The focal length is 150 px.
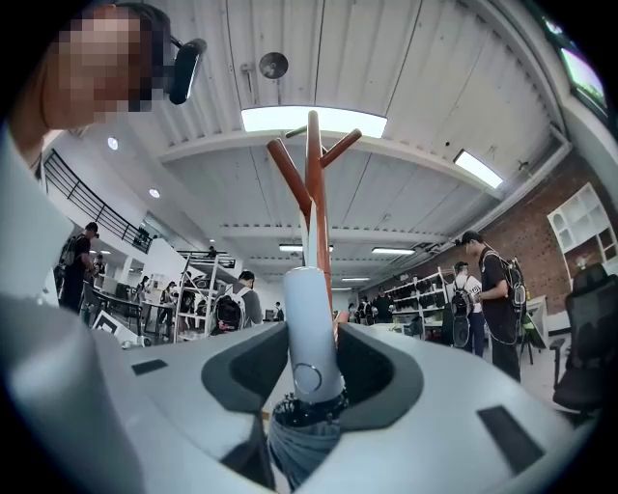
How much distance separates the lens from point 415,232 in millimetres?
3246

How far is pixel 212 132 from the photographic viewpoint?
1.232m

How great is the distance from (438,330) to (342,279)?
322.2cm

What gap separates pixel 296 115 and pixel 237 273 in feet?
14.430

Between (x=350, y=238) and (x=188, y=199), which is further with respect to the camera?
(x=350, y=238)

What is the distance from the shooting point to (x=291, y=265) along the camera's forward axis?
14.722 feet

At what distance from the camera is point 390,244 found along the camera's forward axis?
377.3 centimetres

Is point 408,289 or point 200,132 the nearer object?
point 200,132

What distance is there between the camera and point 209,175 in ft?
5.827

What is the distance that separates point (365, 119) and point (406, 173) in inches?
49.66

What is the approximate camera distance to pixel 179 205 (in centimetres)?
196.7

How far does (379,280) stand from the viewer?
5139 mm

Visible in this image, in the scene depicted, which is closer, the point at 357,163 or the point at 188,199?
the point at 357,163

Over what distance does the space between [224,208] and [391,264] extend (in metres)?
4.990

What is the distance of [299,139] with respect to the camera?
4.097ft

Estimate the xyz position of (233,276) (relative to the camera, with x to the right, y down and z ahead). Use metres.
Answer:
(-1.580, 0.524, 2.681)

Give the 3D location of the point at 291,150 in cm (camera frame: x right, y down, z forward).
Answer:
(-26.0, -121.9, 156.3)
